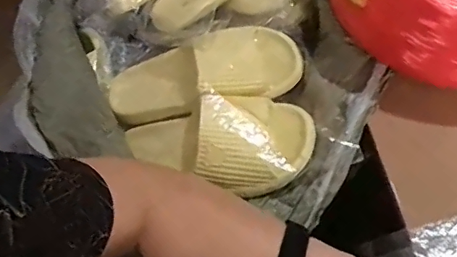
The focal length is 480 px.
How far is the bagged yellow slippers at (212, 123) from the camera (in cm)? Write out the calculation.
Opposite edges: (115, 116), (311, 116)
Actual span: about 21.9 cm
Apparent span = 311 - 115 = 196 px
Depth = focal length * actual span / apparent span = 480 * 21.9 / 196 = 53.6 cm
